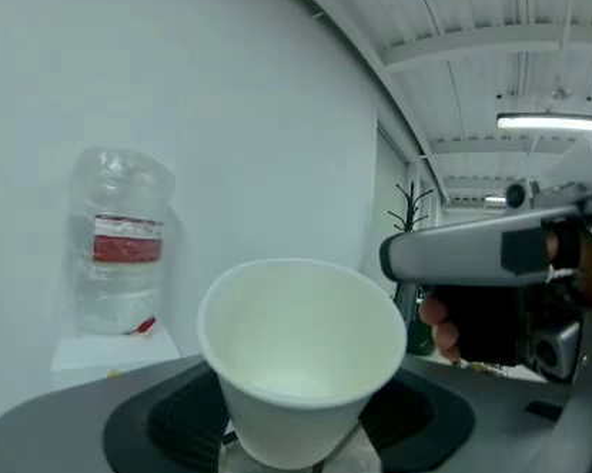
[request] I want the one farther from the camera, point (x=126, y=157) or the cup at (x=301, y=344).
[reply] point (x=126, y=157)
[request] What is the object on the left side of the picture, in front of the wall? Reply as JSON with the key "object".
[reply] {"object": "large clear plastic water bottle"}
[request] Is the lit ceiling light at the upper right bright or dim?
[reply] It is bright, showing as a glowing white strip.
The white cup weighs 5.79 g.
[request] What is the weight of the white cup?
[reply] The white cup weighs 5.79 g.
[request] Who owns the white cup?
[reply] Can't tell from the photo.
